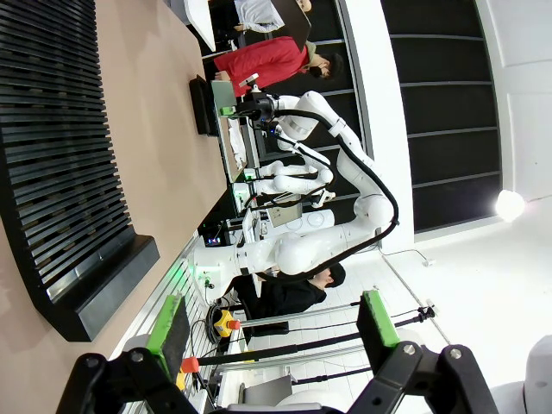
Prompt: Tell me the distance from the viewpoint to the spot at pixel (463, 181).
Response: 5.07 metres

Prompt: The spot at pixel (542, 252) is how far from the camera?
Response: 3.72 metres

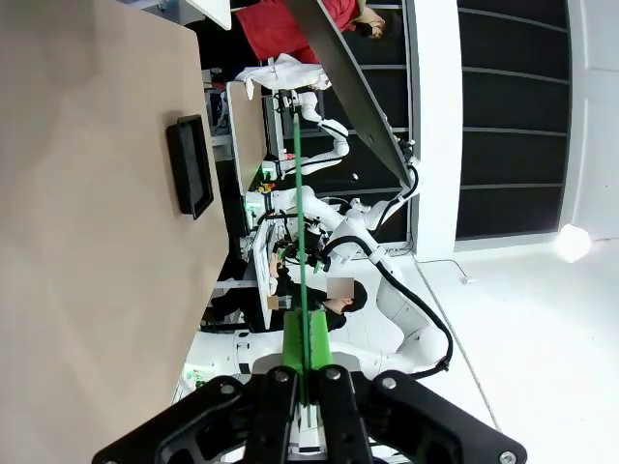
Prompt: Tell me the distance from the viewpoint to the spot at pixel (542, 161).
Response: 4.62 metres

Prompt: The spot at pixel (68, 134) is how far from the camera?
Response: 0.29 metres

